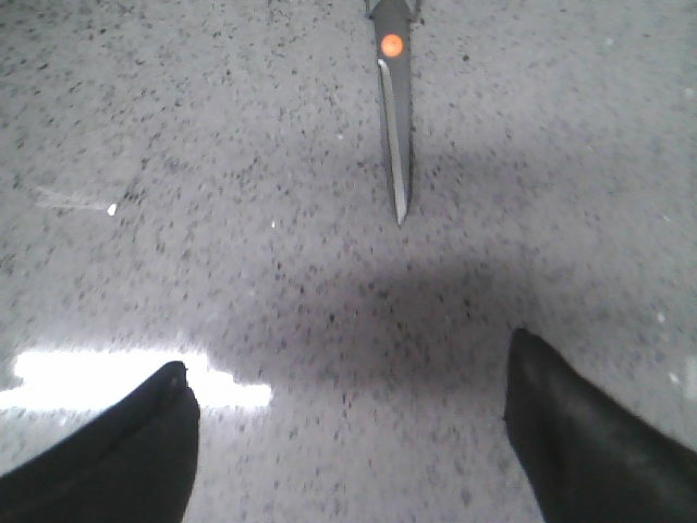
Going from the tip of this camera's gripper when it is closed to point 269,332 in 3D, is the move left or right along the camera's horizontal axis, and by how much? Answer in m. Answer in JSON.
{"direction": "left", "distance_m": 0.037}

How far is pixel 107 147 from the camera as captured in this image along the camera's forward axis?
24.1 centimetres

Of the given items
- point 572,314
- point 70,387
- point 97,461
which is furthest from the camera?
point 572,314

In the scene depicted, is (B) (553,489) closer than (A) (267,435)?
Yes

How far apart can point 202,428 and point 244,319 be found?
1.98 inches

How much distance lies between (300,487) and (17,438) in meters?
0.122

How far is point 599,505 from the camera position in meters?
0.080

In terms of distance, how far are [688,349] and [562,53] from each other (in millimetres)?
154

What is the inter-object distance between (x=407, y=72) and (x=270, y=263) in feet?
0.359

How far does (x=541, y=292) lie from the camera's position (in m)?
0.254

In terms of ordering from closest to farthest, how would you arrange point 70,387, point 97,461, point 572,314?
1. point 97,461
2. point 70,387
3. point 572,314

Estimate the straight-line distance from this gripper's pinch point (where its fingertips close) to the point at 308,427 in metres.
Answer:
0.135

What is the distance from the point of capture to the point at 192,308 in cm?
24.0

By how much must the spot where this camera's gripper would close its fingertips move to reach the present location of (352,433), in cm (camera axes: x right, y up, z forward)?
(0.0, -5.1, 12.6)

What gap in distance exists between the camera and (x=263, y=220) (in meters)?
0.245

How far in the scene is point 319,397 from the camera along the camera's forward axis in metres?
0.242

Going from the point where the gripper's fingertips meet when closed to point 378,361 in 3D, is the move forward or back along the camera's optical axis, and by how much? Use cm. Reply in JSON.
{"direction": "forward", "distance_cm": 12.9}

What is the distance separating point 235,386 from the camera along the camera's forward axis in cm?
23.9

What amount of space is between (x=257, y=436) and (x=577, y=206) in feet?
0.602

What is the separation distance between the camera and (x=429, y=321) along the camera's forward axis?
0.249 m

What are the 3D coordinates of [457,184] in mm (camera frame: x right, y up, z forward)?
(53, 30, 254)

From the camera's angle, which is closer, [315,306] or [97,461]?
[97,461]

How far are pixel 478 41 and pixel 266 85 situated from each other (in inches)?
4.11

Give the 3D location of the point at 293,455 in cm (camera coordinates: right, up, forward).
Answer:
(-2.3, -9.2, 23.9)

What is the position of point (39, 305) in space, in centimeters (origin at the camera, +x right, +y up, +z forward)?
(-13.2, -2.5, 23.4)

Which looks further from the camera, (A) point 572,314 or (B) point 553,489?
(A) point 572,314

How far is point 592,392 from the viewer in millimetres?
93
